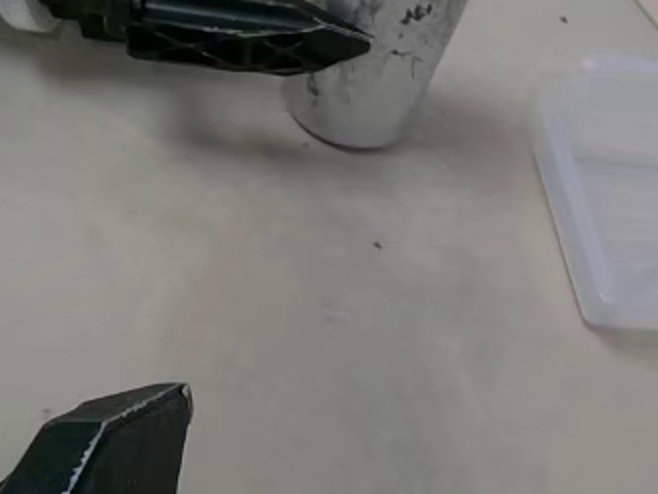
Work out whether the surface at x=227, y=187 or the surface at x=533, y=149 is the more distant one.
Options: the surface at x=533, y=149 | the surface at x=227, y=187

the surface at x=533, y=149

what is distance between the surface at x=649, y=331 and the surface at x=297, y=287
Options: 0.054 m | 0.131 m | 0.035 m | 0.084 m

0.131 m

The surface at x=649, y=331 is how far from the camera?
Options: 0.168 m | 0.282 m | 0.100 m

0.282 m

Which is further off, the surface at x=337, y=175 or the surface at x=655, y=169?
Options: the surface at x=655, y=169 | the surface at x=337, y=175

the surface at x=655, y=169

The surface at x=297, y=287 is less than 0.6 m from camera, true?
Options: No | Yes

Yes

